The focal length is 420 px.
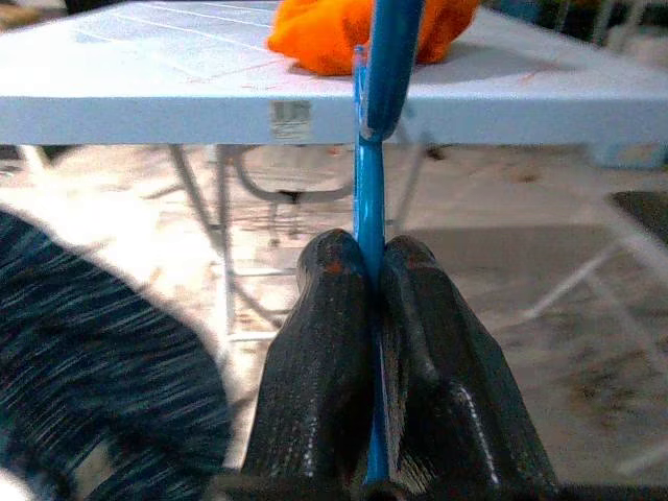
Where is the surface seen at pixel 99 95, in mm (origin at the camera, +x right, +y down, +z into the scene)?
(-184, -119, 331)

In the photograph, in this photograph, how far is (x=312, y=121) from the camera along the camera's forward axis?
1.134 feet

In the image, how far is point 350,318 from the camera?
66 millimetres

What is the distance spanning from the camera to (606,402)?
90.9 centimetres

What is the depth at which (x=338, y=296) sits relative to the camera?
0.070 metres

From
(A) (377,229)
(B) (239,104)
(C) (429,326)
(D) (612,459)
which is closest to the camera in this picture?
(C) (429,326)

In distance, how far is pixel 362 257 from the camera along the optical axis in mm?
92

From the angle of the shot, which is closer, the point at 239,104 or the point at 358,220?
the point at 358,220

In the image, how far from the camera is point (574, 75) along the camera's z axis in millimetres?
406

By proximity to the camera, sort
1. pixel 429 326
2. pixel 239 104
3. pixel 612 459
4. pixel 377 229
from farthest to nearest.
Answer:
1. pixel 612 459
2. pixel 239 104
3. pixel 377 229
4. pixel 429 326

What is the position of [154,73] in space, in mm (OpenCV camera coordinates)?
(-165, -159, 388)

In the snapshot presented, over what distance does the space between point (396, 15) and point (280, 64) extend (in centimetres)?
37.7

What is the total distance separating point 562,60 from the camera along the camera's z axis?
461 mm

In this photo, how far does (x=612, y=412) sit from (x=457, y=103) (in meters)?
0.869

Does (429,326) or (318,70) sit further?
(318,70)

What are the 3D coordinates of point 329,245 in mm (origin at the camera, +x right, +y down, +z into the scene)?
(-1, 0, 89)

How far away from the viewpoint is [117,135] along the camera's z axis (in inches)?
13.83

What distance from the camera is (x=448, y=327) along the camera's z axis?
2.50 inches

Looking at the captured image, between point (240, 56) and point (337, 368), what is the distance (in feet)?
1.488

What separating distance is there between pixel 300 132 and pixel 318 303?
0.986 feet

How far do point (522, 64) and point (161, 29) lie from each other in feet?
1.555

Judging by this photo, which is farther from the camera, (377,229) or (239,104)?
(239,104)
